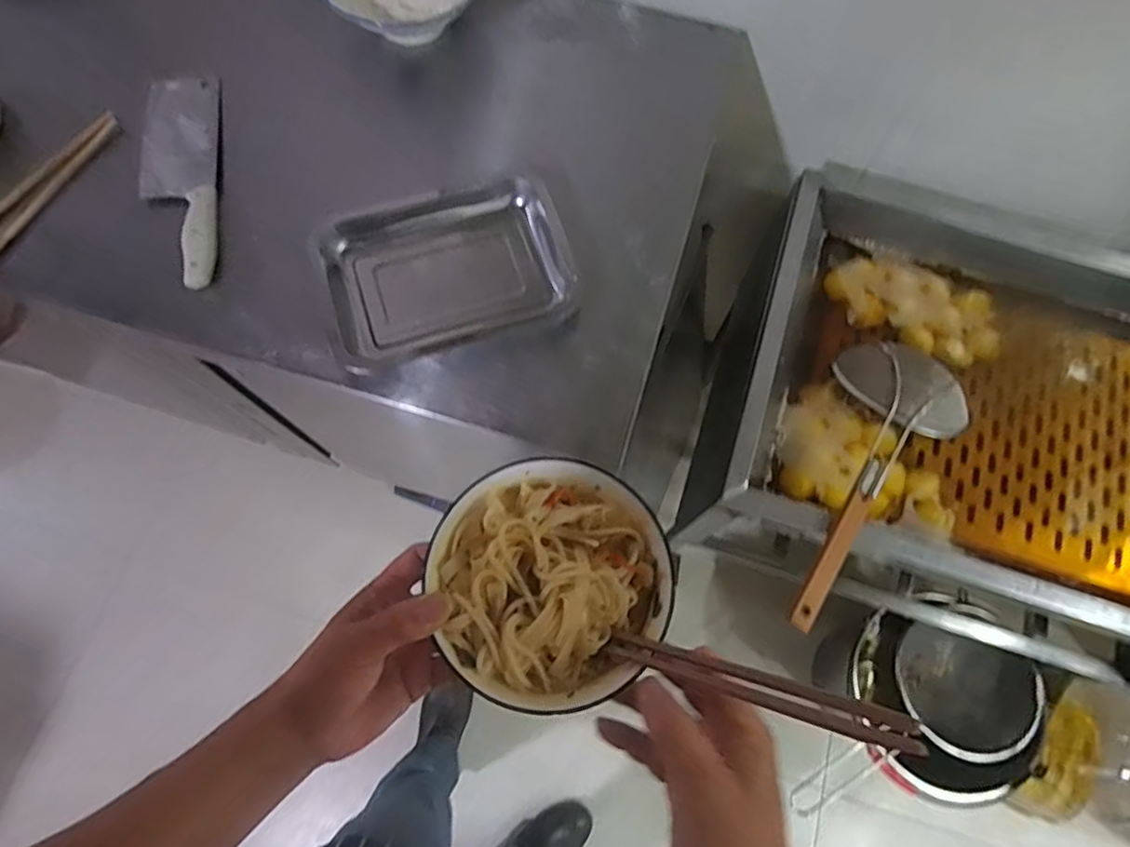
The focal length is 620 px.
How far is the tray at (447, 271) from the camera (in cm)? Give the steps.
Edges: (329, 299), (568, 239)
Actual size ≈ 25.8 cm
Apparent size = √((568 − 329)² + (299 − 239)²) = 246 px
Distance from the camera = focal length × actual size / apparent size = 620 × 25.8 / 246 = 65.0 cm
